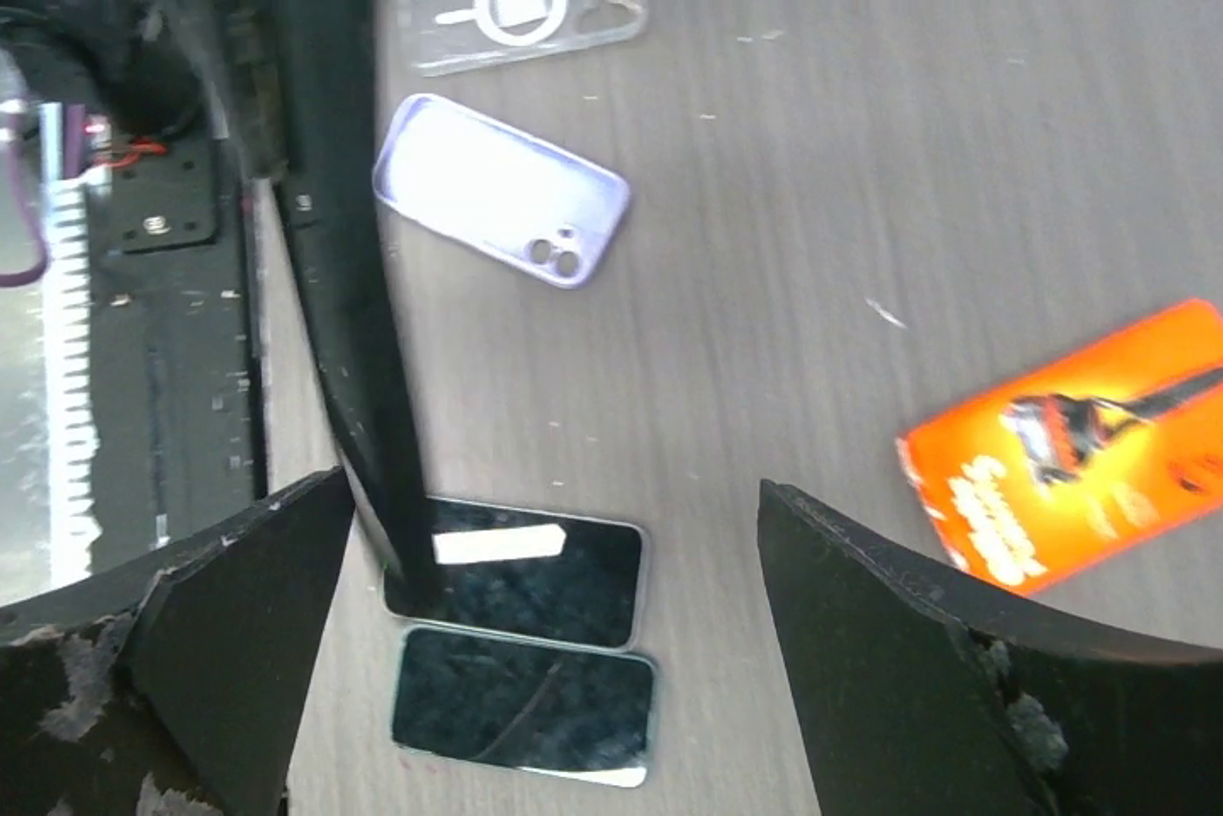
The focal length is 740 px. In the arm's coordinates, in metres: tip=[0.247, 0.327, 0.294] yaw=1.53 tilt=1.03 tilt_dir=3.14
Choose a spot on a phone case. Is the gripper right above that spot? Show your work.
Phone case: pixel (483, 182)
Where the gripper would land: (588, 512)
Offset right in the picture ≈ -0.065 m
Offset up in the picture ≈ 0.201 m
Picture right, in the arm's axes = (cos(yaw), sin(yaw)) = (cos(1.53), sin(1.53)) = (0.041, 0.999)
Picture up, in the arm's axes = (-sin(yaw), cos(yaw)) = (-0.999, 0.041)
Move = offset right × picture right + offset up × picture up = -0.065 × (0.041, 0.999) + 0.201 × (-0.999, 0.041) = (-0.203, -0.057) m
New position = tip + move = (0.247, 0.327) + (-0.203, -0.057) = (0.044, 0.270) m
Length of the move = √((-0.203)² + (-0.057)²) = 0.211 m
Lined up (within 0.02 m)? 0.211 ≥ 0.02, so no
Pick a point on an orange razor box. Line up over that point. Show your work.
Orange razor box: pixel (1098, 451)
Where the gripper would land: (588, 512)
Offset right in the picture ≈ 0.274 m
Offset up in the picture ≈ 0.033 m
Picture right, in the arm's axes = (cos(yaw), sin(yaw)) = (cos(1.53), sin(1.53)) = (0.041, 0.999)
Picture up, in the arm's axes = (-sin(yaw), cos(yaw)) = (-0.999, 0.041)
Move = offset right × picture right + offset up × picture up = 0.274 × (0.041, 0.999) + 0.033 × (-0.999, 0.041) = (-0.022, 0.275) m
New position = tip + move = (0.247, 0.327) + (-0.022, 0.275) = (0.225, 0.602) m
Length of the move = √((-0.022)² + 0.275²) = 0.276 m
Already lined up (within 0.02 m)? 0.276 ≥ 0.02, so no
